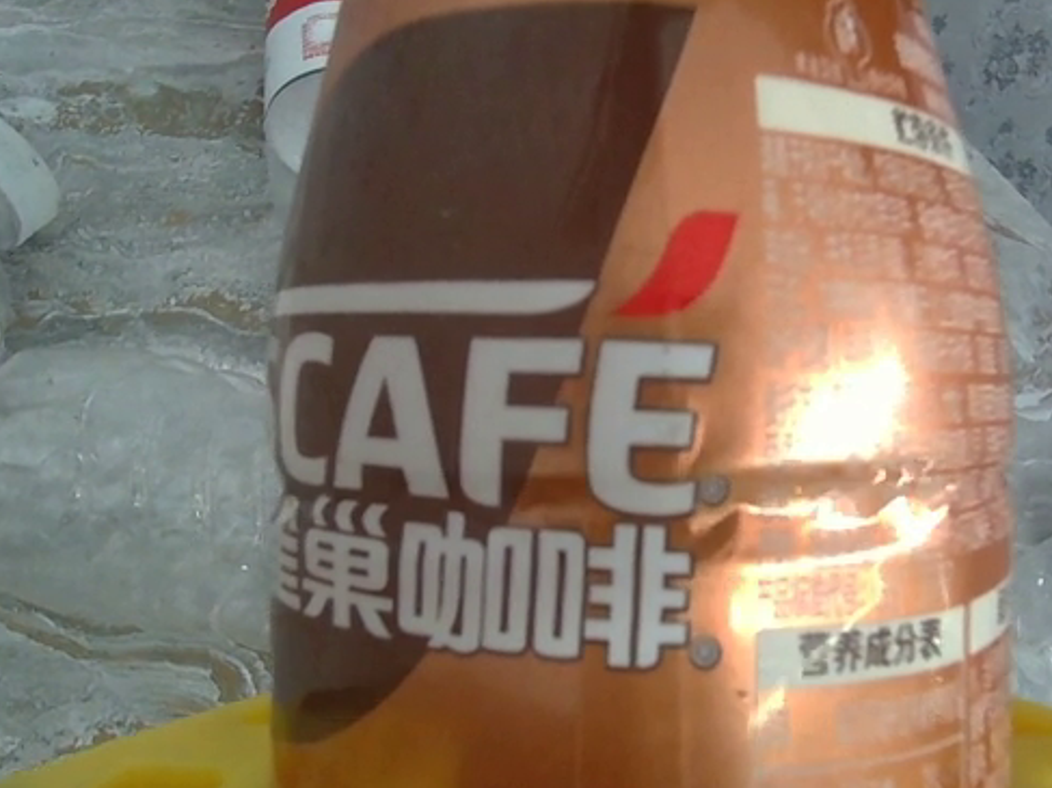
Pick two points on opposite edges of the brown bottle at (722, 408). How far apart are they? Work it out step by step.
Real span ≈ 5.5 cm
Endpoints: (277, 408), (1009, 408)
Apparent span = 1009 - 277 = 732 px
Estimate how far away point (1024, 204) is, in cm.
54.8
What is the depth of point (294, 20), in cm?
30.2
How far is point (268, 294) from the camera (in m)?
0.300
